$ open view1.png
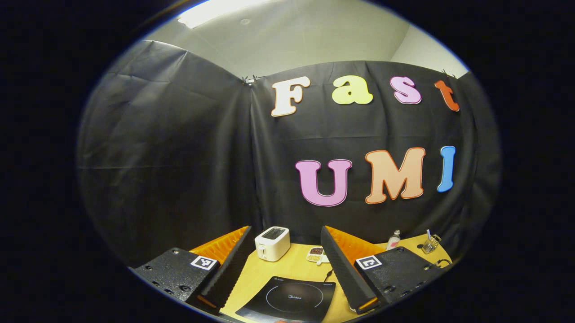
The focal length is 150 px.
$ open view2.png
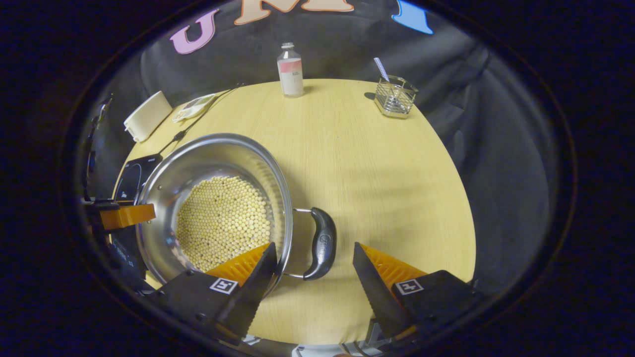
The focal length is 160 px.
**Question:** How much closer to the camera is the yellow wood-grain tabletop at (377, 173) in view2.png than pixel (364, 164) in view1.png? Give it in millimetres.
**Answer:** 376mm

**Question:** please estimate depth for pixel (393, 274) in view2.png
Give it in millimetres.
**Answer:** 83mm

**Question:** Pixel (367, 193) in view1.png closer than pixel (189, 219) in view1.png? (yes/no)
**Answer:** No

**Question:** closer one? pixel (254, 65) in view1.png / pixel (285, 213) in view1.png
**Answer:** Pixel (285, 213) in view1.png

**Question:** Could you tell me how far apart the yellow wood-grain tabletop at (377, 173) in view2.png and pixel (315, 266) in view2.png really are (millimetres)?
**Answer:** 198mm

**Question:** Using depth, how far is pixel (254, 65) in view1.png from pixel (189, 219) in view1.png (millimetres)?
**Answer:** 2095mm

